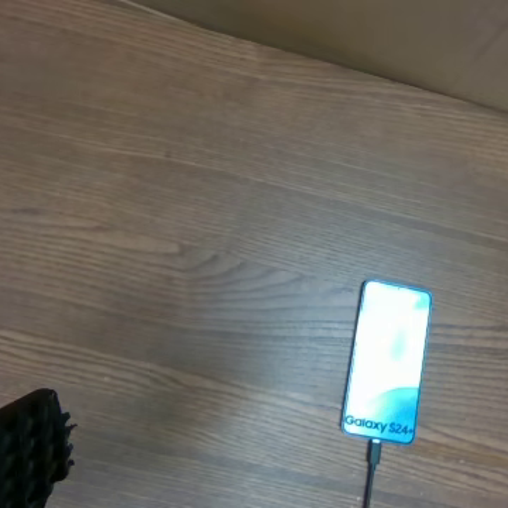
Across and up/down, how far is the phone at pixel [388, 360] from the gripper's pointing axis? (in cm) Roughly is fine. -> The gripper should go 11 centimeters right and 23 centimeters down.
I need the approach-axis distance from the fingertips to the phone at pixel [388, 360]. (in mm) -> Close to 308 millimeters.
